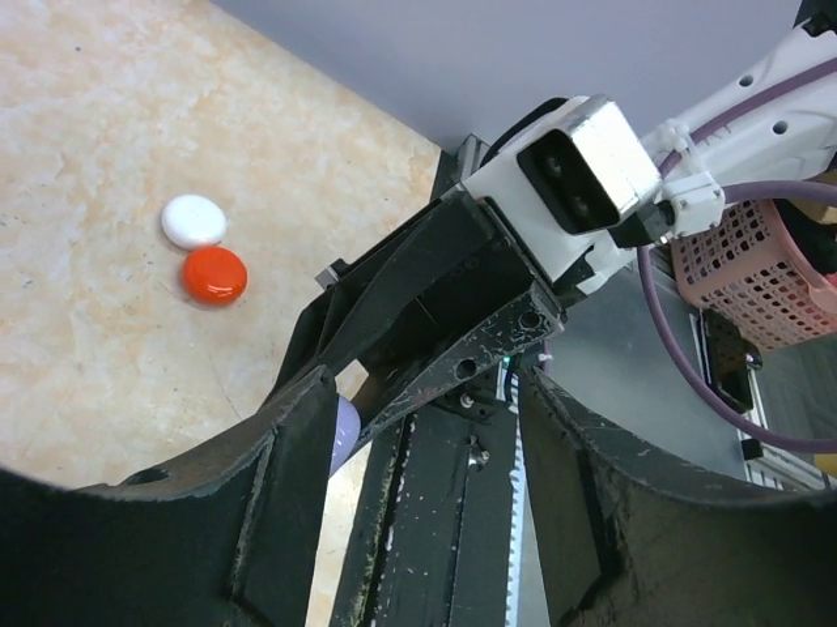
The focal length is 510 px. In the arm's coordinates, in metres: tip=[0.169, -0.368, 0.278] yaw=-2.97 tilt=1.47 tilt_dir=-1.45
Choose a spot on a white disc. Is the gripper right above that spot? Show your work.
White disc: at (192, 218)
Spot straight below the gripper: (359, 438)
Offset right in the image ≈ -0.094 m
Offset up in the image ≈ 0.222 m
Image right, in the arm's axes = (cos(yaw), sin(yaw)) = (cos(-2.97), sin(-2.97)) = (-0.985, -0.171)
Image up, in the arm's axes = (-sin(yaw), cos(yaw)) = (0.171, -0.985)
Move = offset right × image right + offset up × image up = -0.094 × (-0.985, -0.171) + 0.222 × (0.171, -0.985) = (0.131, -0.203) m
New position = tip + move = (0.169, -0.368) + (0.131, -0.203) = (0.300, -0.571) m
Length of the move = √(0.131² + (-0.203)²) = 0.242 m
Lined up (within 0.02 m)? 0.242 ≥ 0.02, so no
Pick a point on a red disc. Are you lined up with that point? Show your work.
Red disc: at (216, 276)
Spot straight below the gripper: (359, 438)
Offset right in the image ≈ -0.065 m
Offset up in the image ≈ 0.176 m
Image right, in the arm's axes = (cos(yaw), sin(yaw)) = (cos(-2.97), sin(-2.97)) = (-0.985, -0.171)
Image up, in the arm's axes = (-sin(yaw), cos(yaw)) = (0.171, -0.985)
Move = offset right × image right + offset up × image up = -0.065 × (-0.985, -0.171) + 0.176 × (0.171, -0.985) = (0.094, -0.162) m
New position = tip + move = (0.169, -0.368) + (0.094, -0.162) = (0.263, -0.530) m
Length of the move = √(0.094² + (-0.162)²) = 0.187 m
Lined up (within 0.02 m)? 0.187 ≥ 0.02, so no
